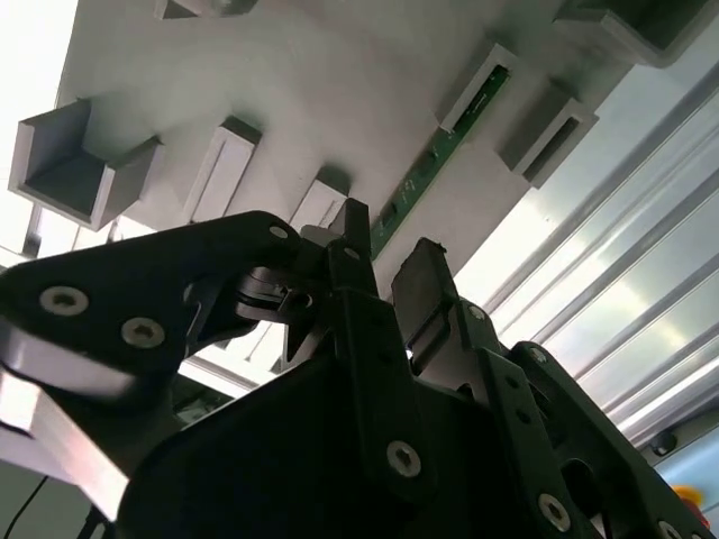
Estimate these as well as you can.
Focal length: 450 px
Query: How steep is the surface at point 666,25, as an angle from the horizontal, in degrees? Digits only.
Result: 80
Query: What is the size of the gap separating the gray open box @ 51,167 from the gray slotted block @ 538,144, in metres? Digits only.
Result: 0.153
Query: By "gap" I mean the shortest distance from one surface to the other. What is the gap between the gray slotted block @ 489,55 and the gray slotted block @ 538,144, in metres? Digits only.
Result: 0.024
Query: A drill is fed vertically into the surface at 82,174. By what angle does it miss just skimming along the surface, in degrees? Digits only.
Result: 6
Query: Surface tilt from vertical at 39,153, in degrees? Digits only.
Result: 4
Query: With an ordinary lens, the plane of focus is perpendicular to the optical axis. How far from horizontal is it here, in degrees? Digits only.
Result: 35
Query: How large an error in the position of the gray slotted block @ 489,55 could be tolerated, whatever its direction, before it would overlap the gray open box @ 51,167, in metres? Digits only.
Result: 0.125
